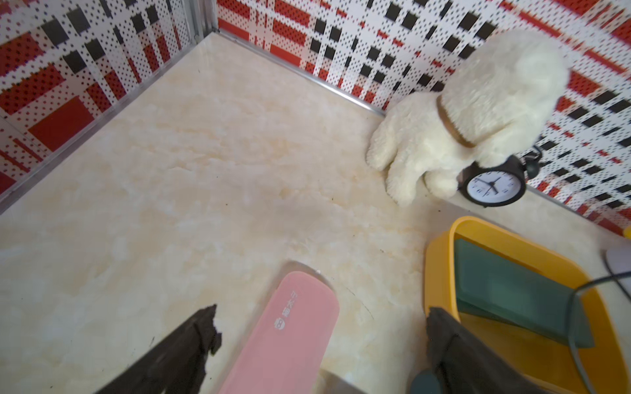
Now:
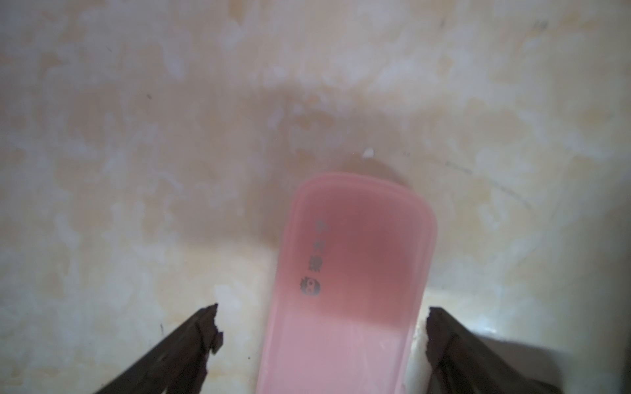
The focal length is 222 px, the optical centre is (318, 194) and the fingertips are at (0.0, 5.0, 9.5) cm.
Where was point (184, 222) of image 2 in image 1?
[212, 272]
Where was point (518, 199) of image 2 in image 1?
[370, 313]
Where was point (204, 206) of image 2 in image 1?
[229, 267]
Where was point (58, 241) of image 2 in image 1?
[108, 252]
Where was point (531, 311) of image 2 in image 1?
[369, 373]
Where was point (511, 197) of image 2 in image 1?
[367, 312]
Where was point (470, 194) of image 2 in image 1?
[353, 305]
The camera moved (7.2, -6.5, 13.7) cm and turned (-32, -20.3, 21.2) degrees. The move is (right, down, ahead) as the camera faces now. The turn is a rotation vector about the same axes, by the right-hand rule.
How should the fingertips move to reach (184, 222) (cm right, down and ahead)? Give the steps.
In image 1: (212, 272)
Lens distortion: small
Corrected for the turn = (212, 272) rotated by (32, 20.3, -21.2) degrees = (310, 160)
Parallax in x = 310 − 184 = 126 px
Pixels from centre = 310 − 318 = -8 px
Depth = (focal length × move right − pixels from centre × move ahead) / parallax = (222 × 7.2 − (-8) × 13.7) / 126 = (1598.4 − (-109.6)) / 126 = 1708 / 126 = 13.6 cm
Right of the camera = (x − centre x) × depth / focal length = (184 − 318) × 13.6 / 222 = -8.2 cm
Down from the camera = (y − centre y) × depth / focal length = (222 − 194) × 13.6 / 222 = 1.7 cm
From the fingertips = (right, down, depth) − fingertips = (-8.2, 1.7, 13.6) − (0.0, 5.0, 9.5) = (-8.2, -3.3, 4.1) cm
Is that point where the fingertips would close? no
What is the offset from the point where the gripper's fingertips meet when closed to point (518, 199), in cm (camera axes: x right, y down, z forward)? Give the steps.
In image 1: (370, 313)
Lens distortion: small, but non-square pixels can throw off triangulation
Depth by eye ≈ 11.4 cm
Right of the camera = (x − centre x) × depth / focal length = (518 − 318) × 11.4 / 222 = 10.3 cm
Down from the camera = (y − centre y) × depth / focal length = (199 − 194) × 11.4 / 222 = 0.3 cm
From the fingertips = (right, down, depth) − fingertips = (10.3, 0.3, 11.4) − (0.0, 5.0, 9.5) = (10.3, -4.7, 1.9) cm
Is that point where the fingertips would close? no
